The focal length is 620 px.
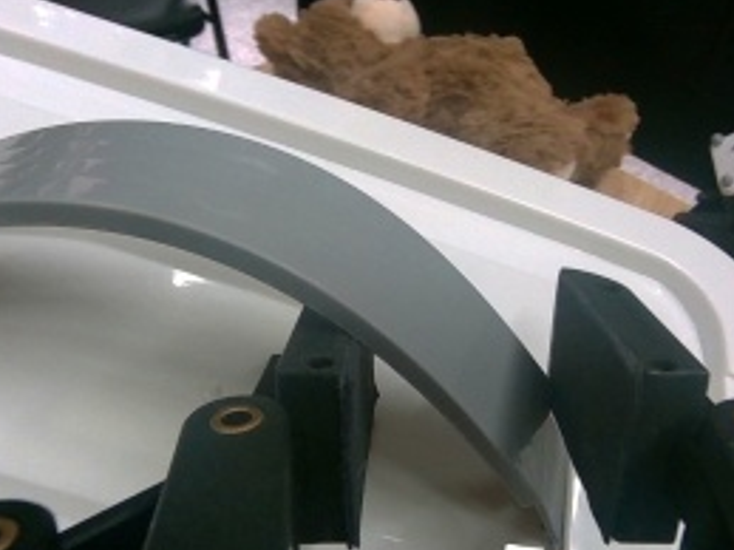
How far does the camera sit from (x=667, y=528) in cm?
7.6

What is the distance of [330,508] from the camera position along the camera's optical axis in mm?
73

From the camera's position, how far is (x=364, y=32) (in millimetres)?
472

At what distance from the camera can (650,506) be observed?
0.075 meters

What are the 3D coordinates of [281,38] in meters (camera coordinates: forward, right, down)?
(0.488, -0.065, -0.183)

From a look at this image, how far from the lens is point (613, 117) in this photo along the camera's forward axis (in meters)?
0.461

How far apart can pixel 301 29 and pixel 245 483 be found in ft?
1.558

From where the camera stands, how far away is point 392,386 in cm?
11.5

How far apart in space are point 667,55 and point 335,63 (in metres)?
0.789

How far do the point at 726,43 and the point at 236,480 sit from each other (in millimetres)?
1118

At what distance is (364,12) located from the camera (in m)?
0.479

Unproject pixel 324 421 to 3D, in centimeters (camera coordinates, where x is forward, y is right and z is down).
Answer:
(7.2, -0.5, 1.7)

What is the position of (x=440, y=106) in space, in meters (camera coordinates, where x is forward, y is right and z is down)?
(0.422, 0.051, -0.115)

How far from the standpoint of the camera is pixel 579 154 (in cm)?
36.9

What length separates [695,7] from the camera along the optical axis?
943mm
